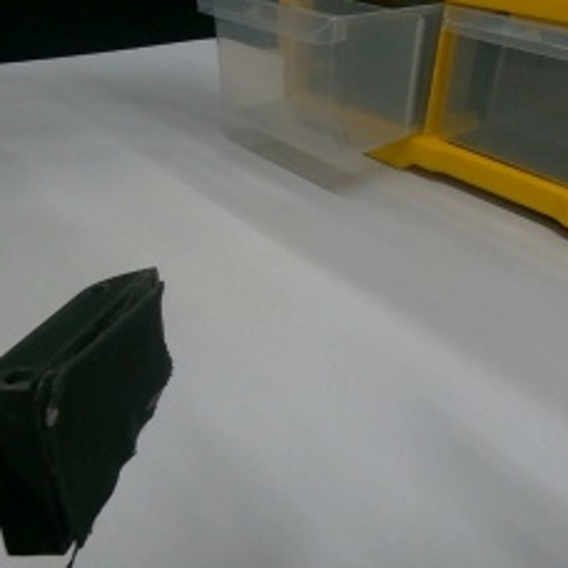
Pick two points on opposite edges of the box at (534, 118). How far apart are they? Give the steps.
True size ≈ 7.8 cm
Edge pixels: (525, 169), (551, 27)
Size in pixels = sqrt((551 - 525)^2 + (169 - 27)^2) = 144 px
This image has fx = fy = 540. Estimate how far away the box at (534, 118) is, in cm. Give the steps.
Distance = focal length * true size / size in pixels = 540 * 7.8 / 144 = 29.2 cm
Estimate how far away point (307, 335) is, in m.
0.224
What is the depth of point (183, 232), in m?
0.286
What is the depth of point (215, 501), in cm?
15.9
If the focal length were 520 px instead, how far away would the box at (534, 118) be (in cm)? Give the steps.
Distance = focal length * true size / size in pixels = 520 * 7.8 / 144 = 28.2 cm
